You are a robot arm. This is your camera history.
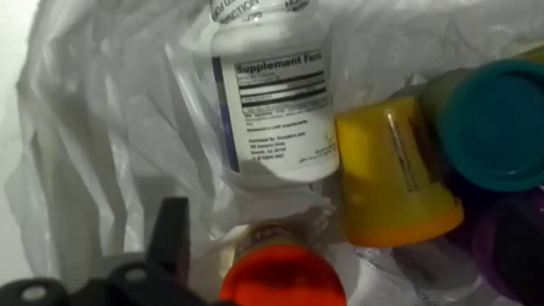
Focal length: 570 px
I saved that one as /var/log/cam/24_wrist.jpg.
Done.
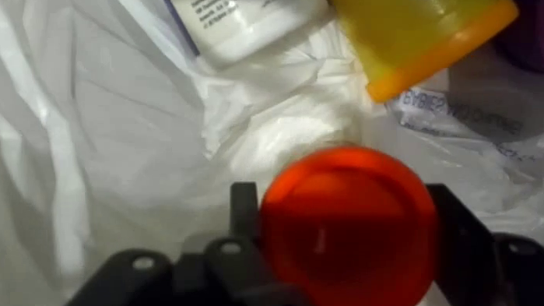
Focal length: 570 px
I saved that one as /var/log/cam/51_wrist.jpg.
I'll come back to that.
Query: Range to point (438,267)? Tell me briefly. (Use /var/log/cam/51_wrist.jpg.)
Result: Looking through the camera, point (438,267) is about 15.4cm away.
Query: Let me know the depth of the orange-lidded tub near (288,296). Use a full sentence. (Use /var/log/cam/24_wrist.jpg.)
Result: The camera is separated from the orange-lidded tub near (288,296) by 22.7cm.
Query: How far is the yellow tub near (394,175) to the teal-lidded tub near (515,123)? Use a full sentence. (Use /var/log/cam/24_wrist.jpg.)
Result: The vector from the yellow tub near (394,175) to the teal-lidded tub near (515,123) has a length of 4.8cm.
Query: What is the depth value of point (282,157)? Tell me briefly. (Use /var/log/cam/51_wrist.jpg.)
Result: Point (282,157) has a depth from the camera of 21.1cm.
